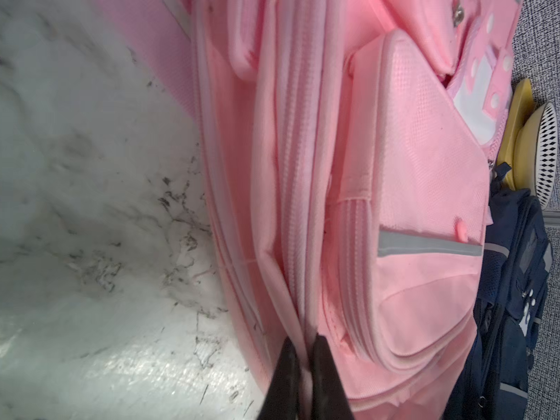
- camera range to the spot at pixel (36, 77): 9.6 cm
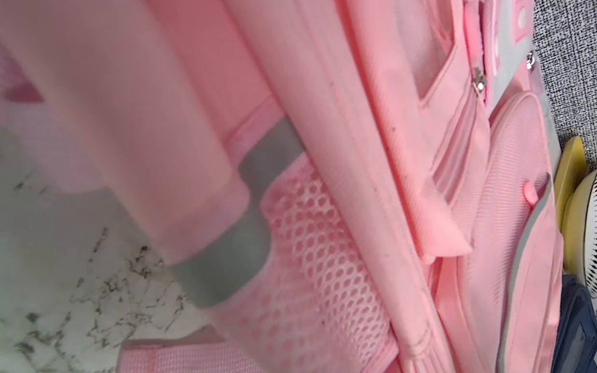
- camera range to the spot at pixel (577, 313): 36.7 cm
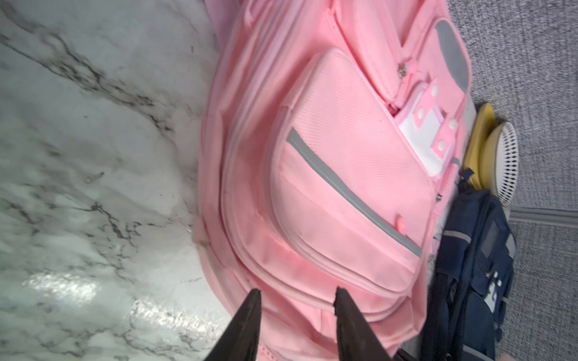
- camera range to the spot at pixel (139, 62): 13.9 cm
